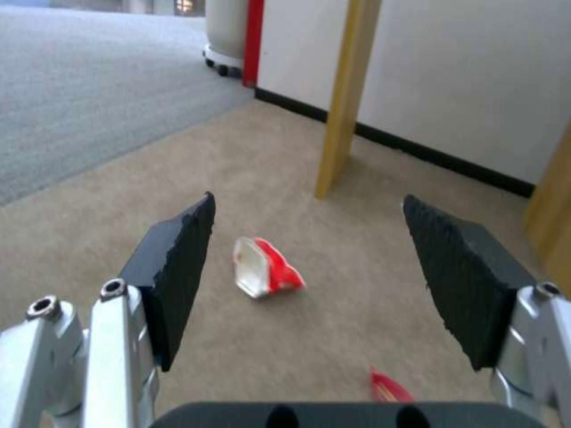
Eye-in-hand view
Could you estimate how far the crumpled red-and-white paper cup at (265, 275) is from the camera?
The estimated depth of the crumpled red-and-white paper cup at (265, 275) from the camera is 533 mm.
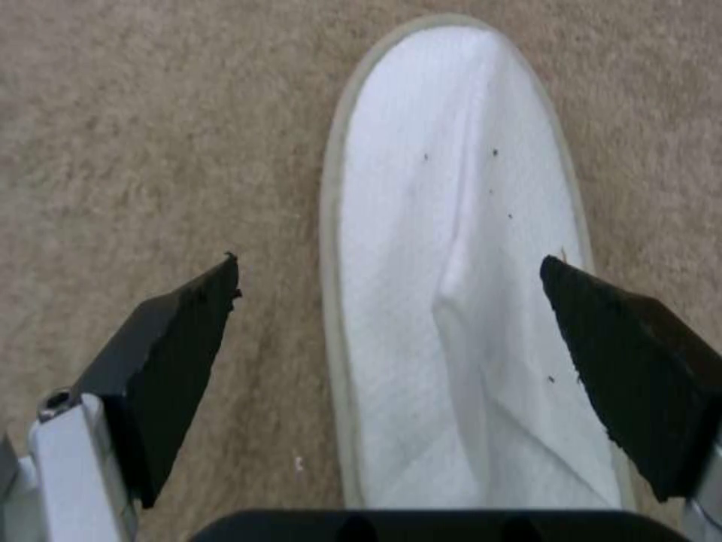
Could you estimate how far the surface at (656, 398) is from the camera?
The estimated depth of the surface at (656, 398) from the camera is 80 mm.
